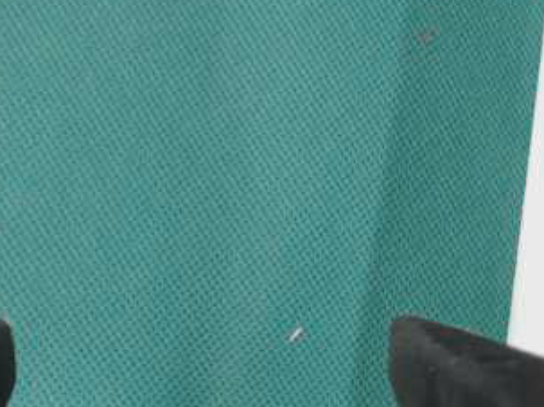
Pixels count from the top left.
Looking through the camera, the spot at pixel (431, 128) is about 10 inches away.
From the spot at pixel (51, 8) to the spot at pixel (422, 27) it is 3 inches.
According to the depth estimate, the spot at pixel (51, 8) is 9 inches from the camera.
